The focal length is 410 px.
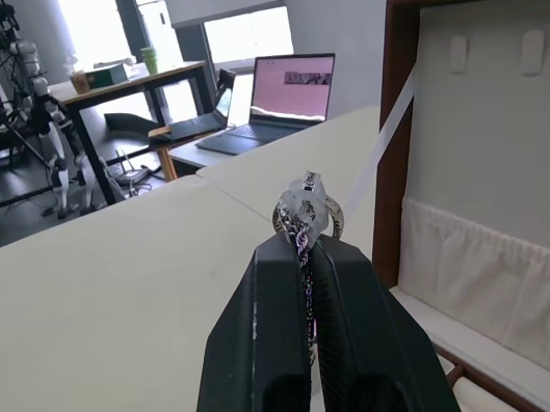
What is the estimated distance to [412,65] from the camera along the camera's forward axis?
0.21 m

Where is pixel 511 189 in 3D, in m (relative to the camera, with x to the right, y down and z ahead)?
(0.111, -0.008, 0.190)

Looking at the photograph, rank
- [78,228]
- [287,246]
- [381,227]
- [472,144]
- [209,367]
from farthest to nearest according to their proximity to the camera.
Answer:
[78,228]
[381,227]
[472,144]
[287,246]
[209,367]

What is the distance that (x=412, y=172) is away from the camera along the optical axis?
0.763 ft

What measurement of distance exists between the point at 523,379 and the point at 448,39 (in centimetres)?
16.4

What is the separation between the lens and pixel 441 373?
6.2cm

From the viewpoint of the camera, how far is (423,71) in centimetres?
21.0

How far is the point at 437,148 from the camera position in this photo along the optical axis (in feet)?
0.71

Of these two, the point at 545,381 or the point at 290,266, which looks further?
the point at 545,381

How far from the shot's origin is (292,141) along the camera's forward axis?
72.2 cm

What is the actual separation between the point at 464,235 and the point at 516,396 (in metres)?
0.08

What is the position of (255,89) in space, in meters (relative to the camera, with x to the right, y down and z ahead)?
(-0.065, -0.384, 1.357)

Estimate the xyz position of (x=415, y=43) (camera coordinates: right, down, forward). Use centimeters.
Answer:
(7.1, -8.3, 20.7)

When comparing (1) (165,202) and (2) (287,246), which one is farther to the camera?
(1) (165,202)

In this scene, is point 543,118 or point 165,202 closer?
point 543,118

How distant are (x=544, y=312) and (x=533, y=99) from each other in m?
0.10

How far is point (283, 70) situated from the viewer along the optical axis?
1.26m

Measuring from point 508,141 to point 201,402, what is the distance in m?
0.18

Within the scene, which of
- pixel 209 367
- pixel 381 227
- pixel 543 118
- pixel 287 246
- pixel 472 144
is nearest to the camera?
pixel 209 367

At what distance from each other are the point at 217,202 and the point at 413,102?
36.7 cm

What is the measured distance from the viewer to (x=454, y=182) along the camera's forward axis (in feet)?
0.70

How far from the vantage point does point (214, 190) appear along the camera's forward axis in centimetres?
58.8
